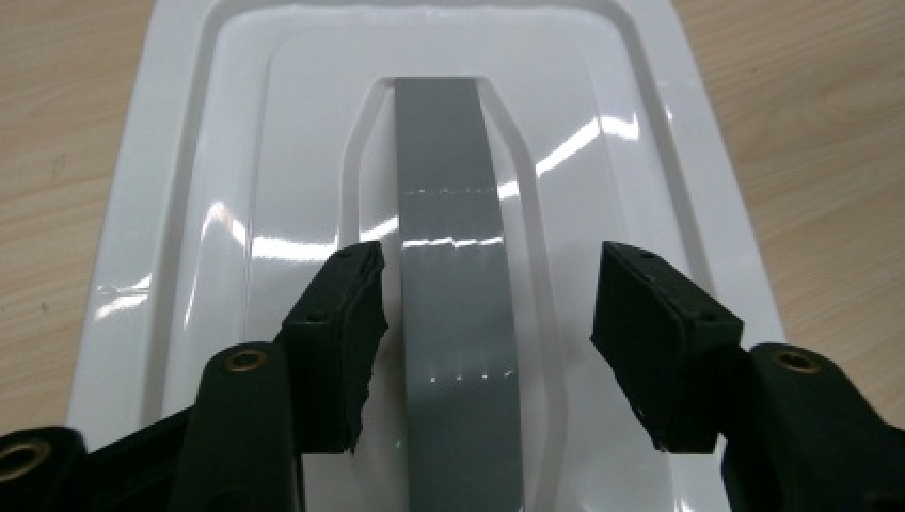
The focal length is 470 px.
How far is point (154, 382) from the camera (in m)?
0.097
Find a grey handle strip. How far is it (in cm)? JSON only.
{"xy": [457, 295], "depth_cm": 9.2}
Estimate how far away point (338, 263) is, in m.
0.087
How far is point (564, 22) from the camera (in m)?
0.167
